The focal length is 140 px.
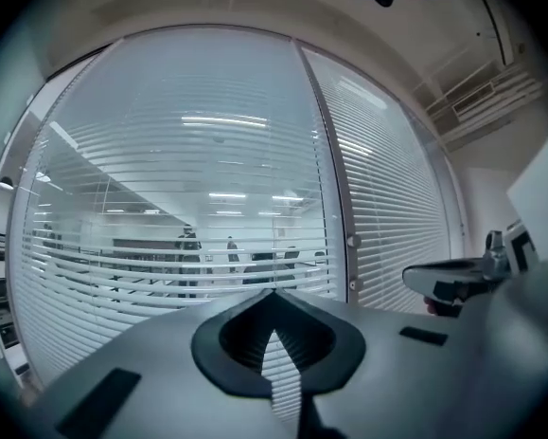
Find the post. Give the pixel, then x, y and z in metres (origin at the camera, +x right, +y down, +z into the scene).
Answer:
(344, 200), at (0.163, -0.045, 0.314)

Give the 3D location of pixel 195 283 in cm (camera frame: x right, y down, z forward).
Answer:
(-13.6, 11.1, 21.6)

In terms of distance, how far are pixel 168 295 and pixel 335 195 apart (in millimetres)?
399

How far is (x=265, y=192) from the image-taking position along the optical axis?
0.283 metres

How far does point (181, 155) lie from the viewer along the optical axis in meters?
0.243

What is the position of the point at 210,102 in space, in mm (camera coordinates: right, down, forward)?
(-155, -288, 279)

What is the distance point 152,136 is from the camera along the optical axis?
0.743 feet

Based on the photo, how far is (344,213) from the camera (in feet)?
1.008

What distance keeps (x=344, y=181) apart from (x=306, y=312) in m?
0.332

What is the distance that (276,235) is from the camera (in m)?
0.276

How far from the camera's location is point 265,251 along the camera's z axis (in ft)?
0.867

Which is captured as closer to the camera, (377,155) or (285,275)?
(285,275)

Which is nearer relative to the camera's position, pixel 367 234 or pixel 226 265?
pixel 226 265

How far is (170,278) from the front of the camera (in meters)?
0.203

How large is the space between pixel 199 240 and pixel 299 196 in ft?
0.711

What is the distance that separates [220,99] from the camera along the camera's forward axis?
0.948 feet

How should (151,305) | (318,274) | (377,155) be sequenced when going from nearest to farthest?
(151,305)
(318,274)
(377,155)

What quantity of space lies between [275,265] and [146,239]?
24.6 centimetres
